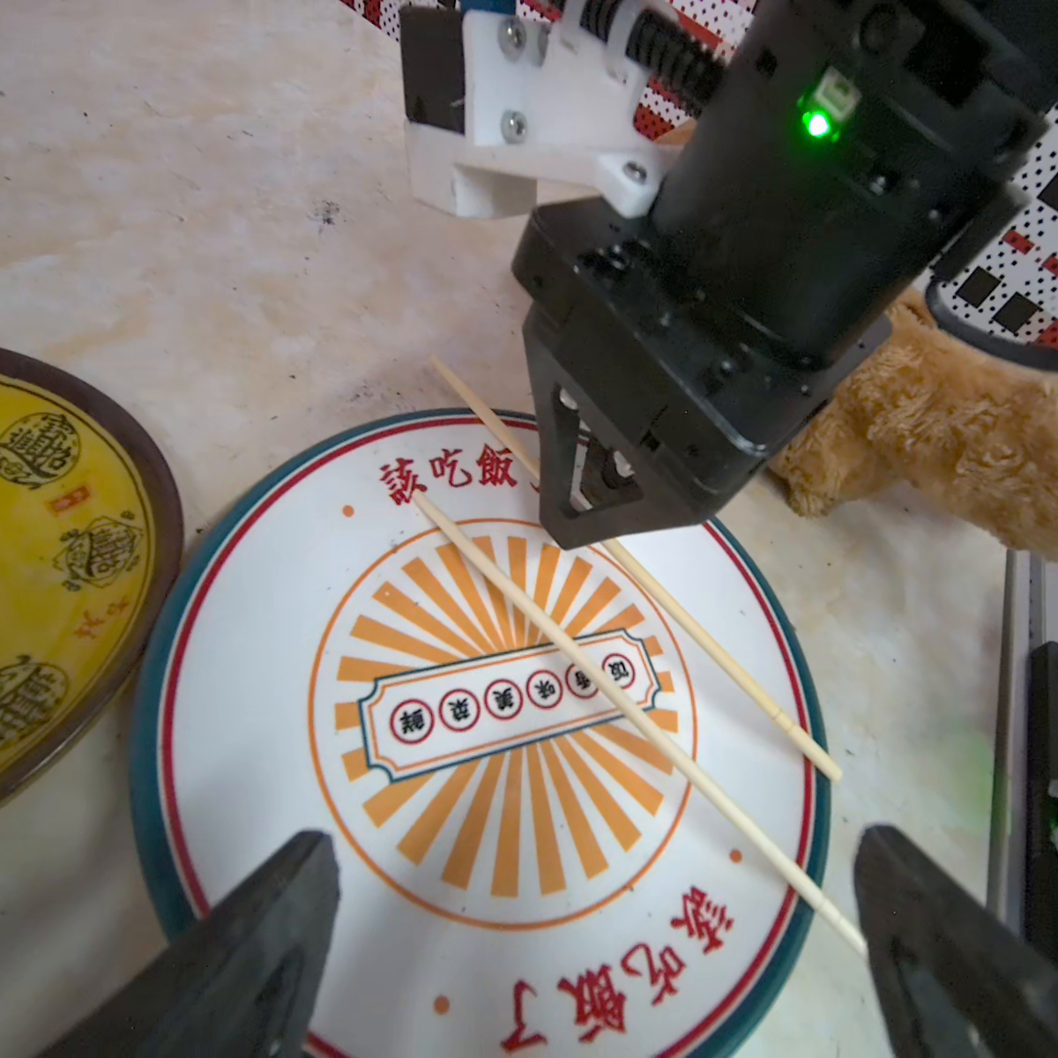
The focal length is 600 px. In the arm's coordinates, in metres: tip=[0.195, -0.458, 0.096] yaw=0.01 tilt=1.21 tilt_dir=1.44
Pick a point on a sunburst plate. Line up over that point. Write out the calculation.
Sunburst plate: at (250, 733)
Spot straight below the gripper: (490, 939)
Offset right in the picture ≈ -0.069 m
Offset up in the picture ≈ 0.039 m
Picture right, in the arm's axes = (cos(yaw), sin(yaw)) = (cos(0.01), sin(0.01)) = (1.000, 0.010)
Picture up, in the arm's axes = (-sin(yaw), cos(yaw)) = (-0.010, 1.000)
Move = offset right × picture right + offset up × picture up = -0.069 × (1.000, 0.010) + 0.039 × (-0.010, 1.000) = (-0.069, 0.038) m
New position = tip + move = (0.195, -0.458) + (-0.069, 0.038) = (0.126, -0.420) m
Length of the move = √((-0.069)² + 0.038²) = 0.079 m
Lined up before moving (within 0.02 m)? 0.079 ≥ 0.02, so no
